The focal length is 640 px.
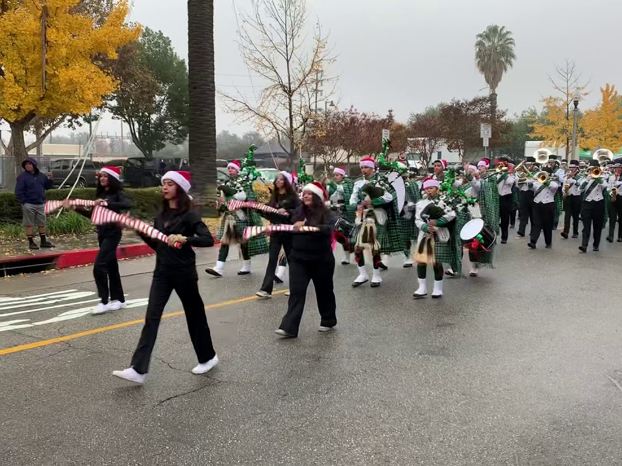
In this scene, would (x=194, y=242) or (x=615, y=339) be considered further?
(x=615, y=339)

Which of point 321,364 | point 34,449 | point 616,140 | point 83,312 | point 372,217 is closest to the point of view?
point 34,449

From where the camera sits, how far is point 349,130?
32603mm

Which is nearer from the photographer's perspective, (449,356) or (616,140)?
(449,356)

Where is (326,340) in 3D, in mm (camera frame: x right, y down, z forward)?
(164, 1112, 6648)

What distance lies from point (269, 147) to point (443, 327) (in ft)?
58.7

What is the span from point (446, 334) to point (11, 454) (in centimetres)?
451

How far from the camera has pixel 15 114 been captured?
14.5 metres

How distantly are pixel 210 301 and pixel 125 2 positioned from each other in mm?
10619

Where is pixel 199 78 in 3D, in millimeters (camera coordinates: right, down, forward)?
(-2321, -3208, 13226)

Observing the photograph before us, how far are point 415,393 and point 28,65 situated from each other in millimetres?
12402

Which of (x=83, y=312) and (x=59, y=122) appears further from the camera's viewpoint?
(x=59, y=122)

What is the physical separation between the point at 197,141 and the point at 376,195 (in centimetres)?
588

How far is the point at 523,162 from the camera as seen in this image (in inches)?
623

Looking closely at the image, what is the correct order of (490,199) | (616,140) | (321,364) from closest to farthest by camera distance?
(321,364), (490,199), (616,140)

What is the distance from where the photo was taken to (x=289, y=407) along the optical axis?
187 inches

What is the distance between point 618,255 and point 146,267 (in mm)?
9276

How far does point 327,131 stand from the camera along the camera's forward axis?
29817 millimetres

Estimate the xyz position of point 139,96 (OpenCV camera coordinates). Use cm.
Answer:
(-852, -678, 3159)

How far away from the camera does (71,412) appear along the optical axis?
179 inches

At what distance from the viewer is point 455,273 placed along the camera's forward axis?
9.76 metres

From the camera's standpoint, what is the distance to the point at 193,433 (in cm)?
426

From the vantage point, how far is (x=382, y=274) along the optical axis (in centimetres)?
1063
